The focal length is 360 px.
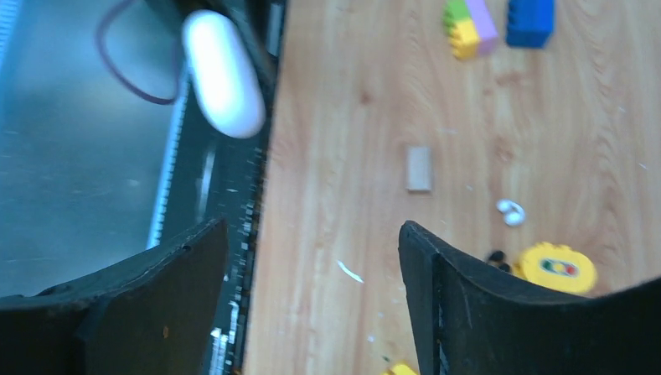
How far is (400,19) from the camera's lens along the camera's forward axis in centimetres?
46.0

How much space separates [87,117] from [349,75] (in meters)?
0.381

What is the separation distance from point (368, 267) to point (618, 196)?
0.884ft

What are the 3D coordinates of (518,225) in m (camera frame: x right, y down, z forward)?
(0.199, 0.040, 0.381)

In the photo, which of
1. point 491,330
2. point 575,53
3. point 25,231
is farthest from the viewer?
point 25,231

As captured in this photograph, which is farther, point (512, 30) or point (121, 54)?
point (121, 54)

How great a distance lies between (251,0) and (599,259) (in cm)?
39.5

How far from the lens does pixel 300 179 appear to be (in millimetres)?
435

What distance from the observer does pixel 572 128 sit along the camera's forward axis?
1.291 feet

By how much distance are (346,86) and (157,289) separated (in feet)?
1.313

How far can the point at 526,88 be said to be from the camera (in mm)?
412

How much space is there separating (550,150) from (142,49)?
55.9 centimetres

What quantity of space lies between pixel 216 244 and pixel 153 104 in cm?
43.7

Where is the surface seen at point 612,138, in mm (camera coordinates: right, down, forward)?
(303, -53, 384)

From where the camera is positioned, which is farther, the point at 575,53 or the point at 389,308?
the point at 575,53

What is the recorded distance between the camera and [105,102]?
0.510 m

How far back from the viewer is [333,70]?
46.0cm

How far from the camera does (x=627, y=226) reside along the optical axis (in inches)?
14.30

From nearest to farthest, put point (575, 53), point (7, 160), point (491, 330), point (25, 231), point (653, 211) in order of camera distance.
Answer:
point (491, 330), point (653, 211), point (575, 53), point (25, 231), point (7, 160)

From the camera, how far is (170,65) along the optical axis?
0.504 meters

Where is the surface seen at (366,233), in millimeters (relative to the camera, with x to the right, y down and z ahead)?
(40, 52, 407)

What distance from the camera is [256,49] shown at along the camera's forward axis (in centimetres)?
19.4

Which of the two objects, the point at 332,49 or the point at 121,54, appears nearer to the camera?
the point at 332,49
